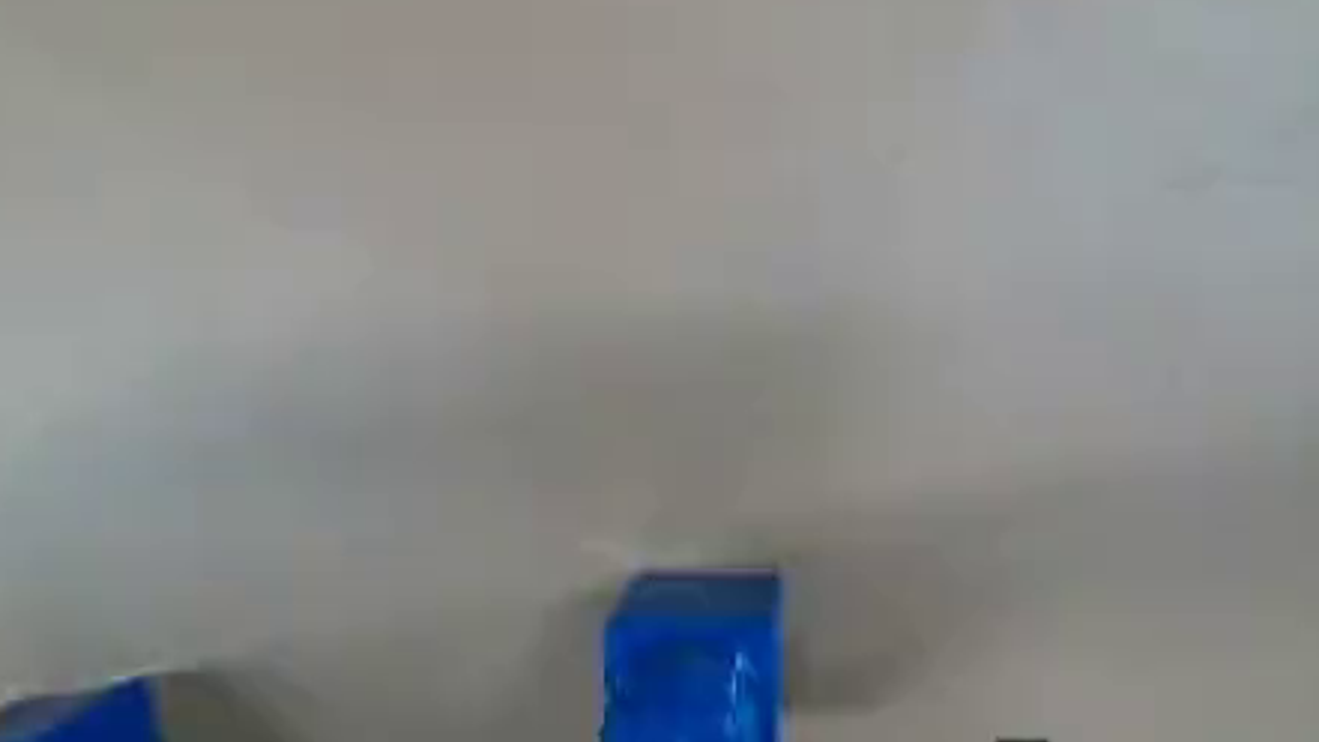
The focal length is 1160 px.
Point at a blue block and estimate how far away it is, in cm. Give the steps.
Position in the image: (695, 638)
Edge pixels: (605, 700), (782, 700)
Apparent span = 782 - 605 = 177 px
True span ~ 3.3 cm
Depth = focal length * true span / apparent span = 1160 * 3.3 / 177 = 21.6 cm
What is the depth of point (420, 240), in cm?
25.2
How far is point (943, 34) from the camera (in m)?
0.242
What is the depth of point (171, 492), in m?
0.259
